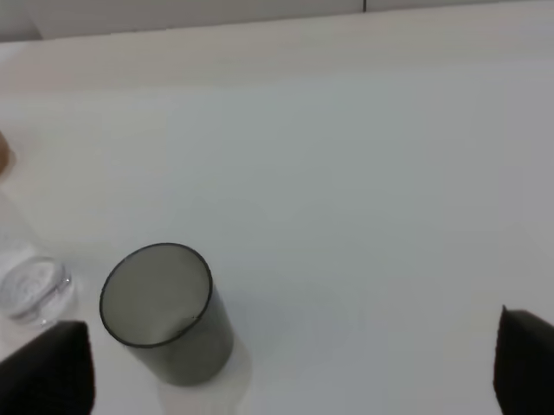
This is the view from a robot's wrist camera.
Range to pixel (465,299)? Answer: About 0.394 m
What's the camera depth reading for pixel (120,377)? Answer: About 0.383 m
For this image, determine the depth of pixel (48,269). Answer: About 0.422 m
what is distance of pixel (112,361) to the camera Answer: About 0.391 m
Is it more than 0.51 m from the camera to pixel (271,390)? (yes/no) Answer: No
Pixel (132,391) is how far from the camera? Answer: About 0.377 m
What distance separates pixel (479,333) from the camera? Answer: About 0.379 m
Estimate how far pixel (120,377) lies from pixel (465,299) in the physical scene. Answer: About 0.258 m
